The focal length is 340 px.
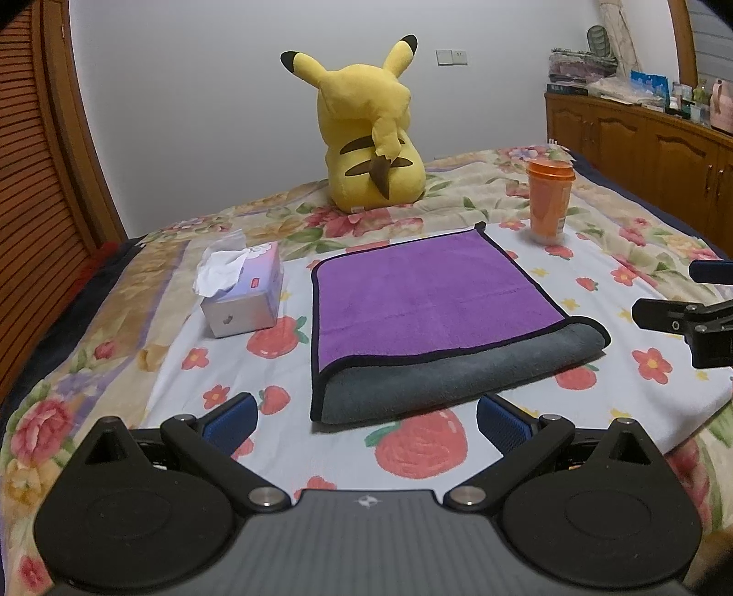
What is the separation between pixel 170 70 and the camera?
1.116m

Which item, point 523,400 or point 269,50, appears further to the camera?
point 269,50

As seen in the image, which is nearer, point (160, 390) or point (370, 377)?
point (370, 377)

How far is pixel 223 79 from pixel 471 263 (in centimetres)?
155.0

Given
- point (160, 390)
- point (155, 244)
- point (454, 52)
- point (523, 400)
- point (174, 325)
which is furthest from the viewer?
point (454, 52)

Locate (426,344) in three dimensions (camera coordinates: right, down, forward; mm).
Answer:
(59, 29, 351)

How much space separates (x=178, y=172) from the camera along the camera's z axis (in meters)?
1.443

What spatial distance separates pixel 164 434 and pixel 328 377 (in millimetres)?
198

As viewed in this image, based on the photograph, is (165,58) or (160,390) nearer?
(160,390)

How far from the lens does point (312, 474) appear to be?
0.251 m

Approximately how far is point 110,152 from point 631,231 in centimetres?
218.2

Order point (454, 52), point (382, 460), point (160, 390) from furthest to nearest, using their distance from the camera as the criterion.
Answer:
point (454, 52)
point (160, 390)
point (382, 460)

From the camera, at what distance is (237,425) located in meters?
0.121

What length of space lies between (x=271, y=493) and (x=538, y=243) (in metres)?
0.557

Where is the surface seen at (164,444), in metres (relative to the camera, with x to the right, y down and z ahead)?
(-0.061, 0.038, 0.083)

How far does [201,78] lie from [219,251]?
141.5 centimetres

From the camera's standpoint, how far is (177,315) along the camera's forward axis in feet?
1.668

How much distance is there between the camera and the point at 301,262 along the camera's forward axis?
1.821 feet

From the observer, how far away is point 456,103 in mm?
1493

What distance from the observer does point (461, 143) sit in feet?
5.360

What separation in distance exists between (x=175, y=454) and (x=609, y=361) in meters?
0.367

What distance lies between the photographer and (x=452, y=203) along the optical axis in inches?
27.73

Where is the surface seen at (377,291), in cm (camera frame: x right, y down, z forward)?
(0.9, -3.3, 44.6)
